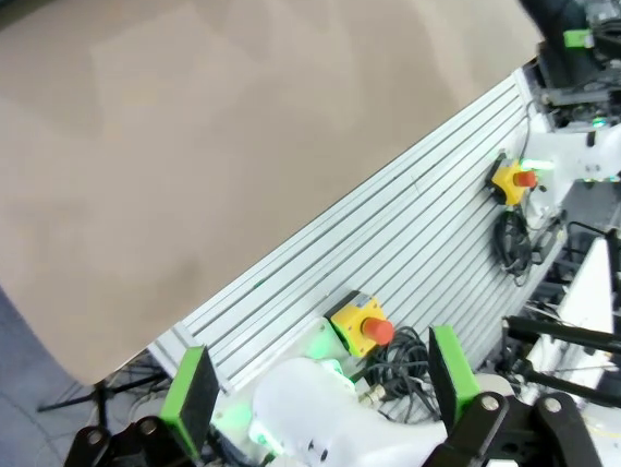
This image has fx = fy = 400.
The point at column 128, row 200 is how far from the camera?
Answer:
Approx. 13.7 in.
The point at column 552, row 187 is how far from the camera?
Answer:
Approx. 33.1 in.
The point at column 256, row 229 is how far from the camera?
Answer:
Approx. 16.5 in.
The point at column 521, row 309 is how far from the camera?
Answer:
Approx. 38.5 in.
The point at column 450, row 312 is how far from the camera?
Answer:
Approx. 31.7 in.
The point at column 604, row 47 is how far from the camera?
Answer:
Approx. 14.4 in.
